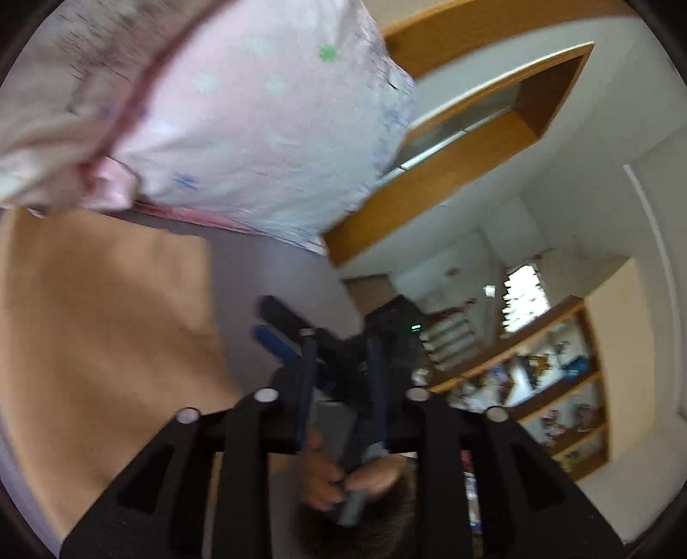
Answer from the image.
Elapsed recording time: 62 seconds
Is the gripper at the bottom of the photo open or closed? The gripper is open.
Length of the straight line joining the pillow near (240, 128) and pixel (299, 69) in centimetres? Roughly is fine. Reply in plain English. roughly 8 cm
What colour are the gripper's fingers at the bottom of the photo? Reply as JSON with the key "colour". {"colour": "black"}
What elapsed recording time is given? 62 seconds
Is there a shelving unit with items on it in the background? Yes, there is a shelving unit holding various items in the background.
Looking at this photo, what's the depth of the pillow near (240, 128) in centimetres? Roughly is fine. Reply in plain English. It's roughly 20 cm from the lens.
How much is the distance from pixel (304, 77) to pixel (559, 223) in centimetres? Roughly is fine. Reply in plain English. Best guess: 413 cm.
